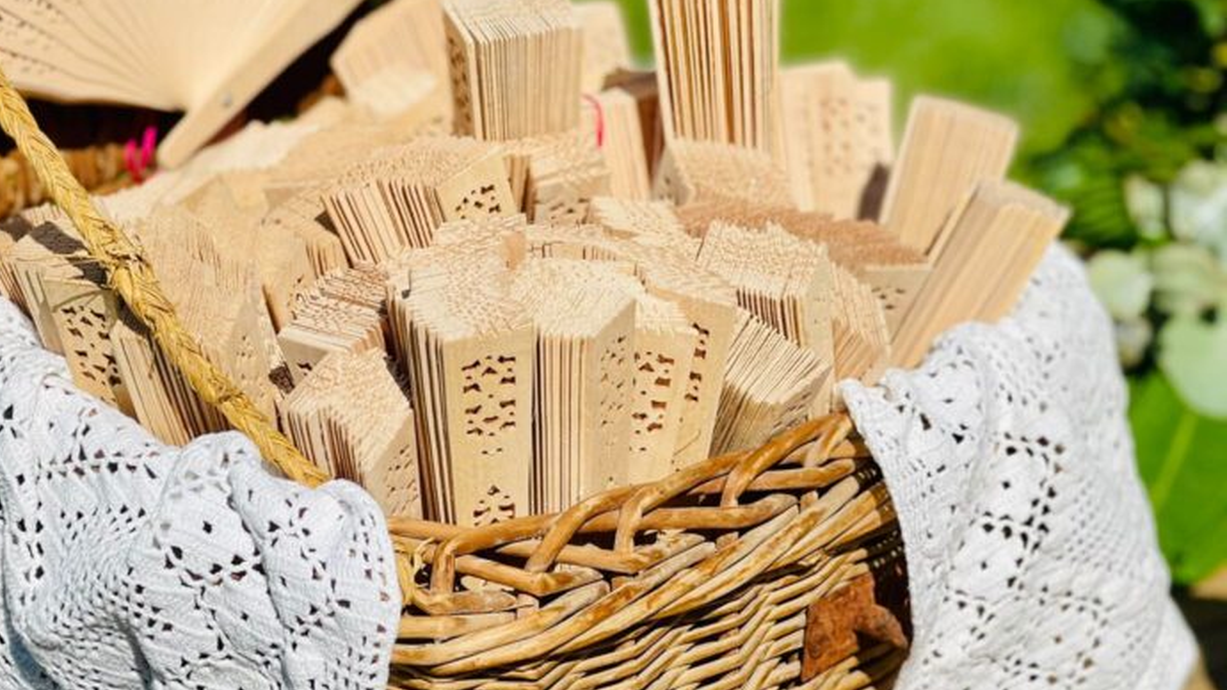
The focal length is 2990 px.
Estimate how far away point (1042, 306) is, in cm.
117.7
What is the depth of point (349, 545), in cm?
99.7
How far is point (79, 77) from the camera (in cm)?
128.6
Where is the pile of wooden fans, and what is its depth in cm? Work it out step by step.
Position in the image: (550, 240)
Edge pixels: (25, 306), (1053, 205)
Apparent size = √((1053 - 25)² + (306 - 205)²) = 1033 px
Physical size ≈ 40.0 cm
Distance = focal length × physical size / apparent size = 2990 × 40.0 / 1033 = 115.8 cm
